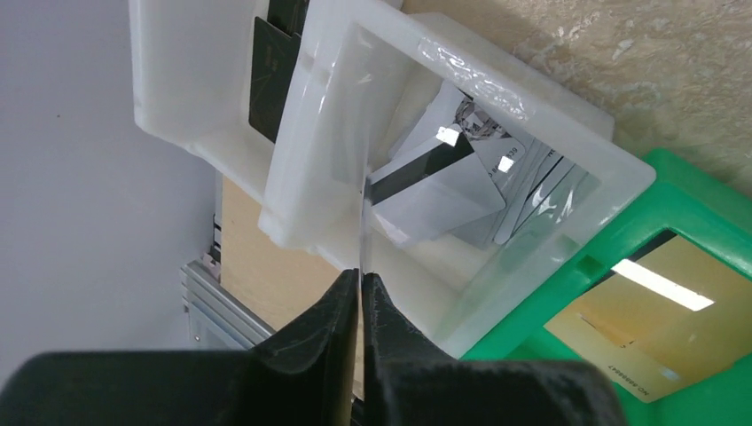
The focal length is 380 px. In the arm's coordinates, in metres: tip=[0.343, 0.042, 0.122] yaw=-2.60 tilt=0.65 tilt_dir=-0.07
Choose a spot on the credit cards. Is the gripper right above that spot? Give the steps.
Credit cards: at (444, 207)
Where the gripper would land: (453, 193)
Error right in the image ≈ -0.005 m
Error up in the image ≈ -0.011 m
Image right, in the arm's axes = (cos(yaw), sin(yaw)) = (cos(-2.60), sin(-2.60)) = (-0.857, -0.516)
Image up, in the arm's axes = (-sin(yaw), cos(yaw)) = (0.516, -0.857)
Move = error right · image right + error up · image up = -0.005 · (-0.857, -0.516) + (-0.011) · (0.516, -0.857) = (-0.001, 0.012) m
Target = tip + move = (0.343, 0.042) + (-0.001, 0.012) = (0.342, 0.054) m
Length of the move = √((-0.001)² + 0.012²) = 0.012 m
Lined up (within 0.02 m)? 0.012 < 0.02, so yes
